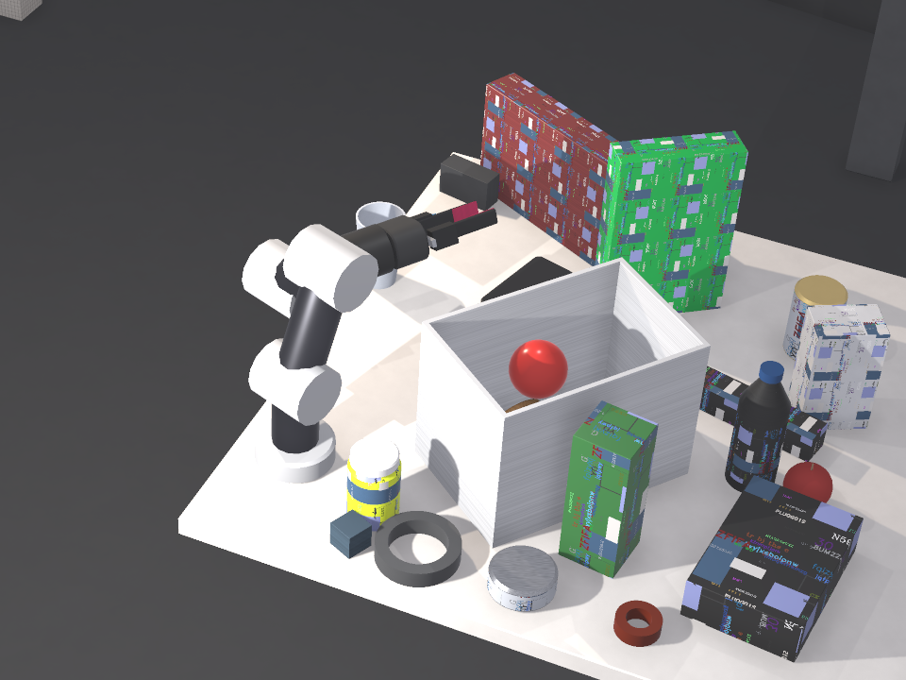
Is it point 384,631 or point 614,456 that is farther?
point 384,631

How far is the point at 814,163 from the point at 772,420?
2.202 meters

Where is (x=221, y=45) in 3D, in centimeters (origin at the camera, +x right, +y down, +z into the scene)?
(-57.0, -72.3, 483.0)

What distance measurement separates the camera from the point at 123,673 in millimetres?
3296

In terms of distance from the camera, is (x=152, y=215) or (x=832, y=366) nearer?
(x=832, y=366)

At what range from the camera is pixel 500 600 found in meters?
2.376

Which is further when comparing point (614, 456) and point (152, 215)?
point (152, 215)

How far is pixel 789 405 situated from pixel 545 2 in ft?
9.061

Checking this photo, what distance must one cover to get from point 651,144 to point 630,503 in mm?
559

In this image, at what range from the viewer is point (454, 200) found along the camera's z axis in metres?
3.023

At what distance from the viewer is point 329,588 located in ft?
11.379

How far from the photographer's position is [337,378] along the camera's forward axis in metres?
2.472

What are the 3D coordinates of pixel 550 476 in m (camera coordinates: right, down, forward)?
(0.121, 0.169, 2.432)

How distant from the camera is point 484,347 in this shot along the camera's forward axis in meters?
2.527

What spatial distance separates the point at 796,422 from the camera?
2.609 meters

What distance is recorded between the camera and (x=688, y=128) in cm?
465.6

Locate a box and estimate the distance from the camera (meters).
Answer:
(674, 213), 2.716 meters

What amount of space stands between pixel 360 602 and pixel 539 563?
110.3 centimetres
